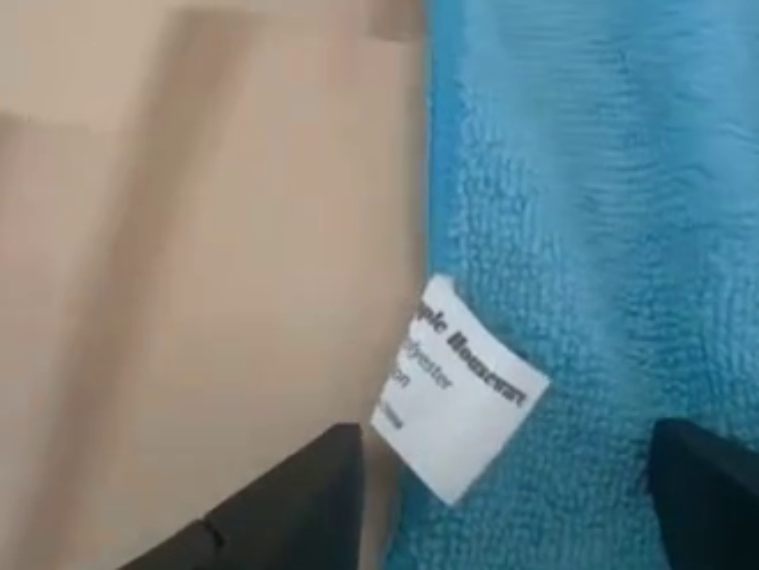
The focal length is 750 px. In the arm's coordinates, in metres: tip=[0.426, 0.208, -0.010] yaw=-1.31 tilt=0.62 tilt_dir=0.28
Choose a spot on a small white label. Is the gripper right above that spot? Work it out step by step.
Small white label: pixel (462, 393)
Where the gripper would land: (512, 446)
Offset right in the picture ~ -0.007 m
Offset up in the picture ~ 0.007 m
Picture right, in the arm's axes = (cos(yaw), sin(yaw)) = (cos(-1.31), sin(-1.31)) = (0.258, -0.966)
Picture up, in the arm's axes = (-sin(yaw), cos(yaw)) = (0.966, 0.258)
Move = offset right * picture right + offset up * picture up = -0.007 * (0.258, -0.966) + 0.007 * (0.966, 0.258) = (0.005, 0.009) m
Target = tip + move = (0.426, 0.208) + (0.005, 0.009) = (0.431, 0.217) m
Distance to move = sqrt(0.005**2 + 0.009**2) = 0.010 m
Lined up (within 0.02 m)? 0.010 < 0.02, so yes
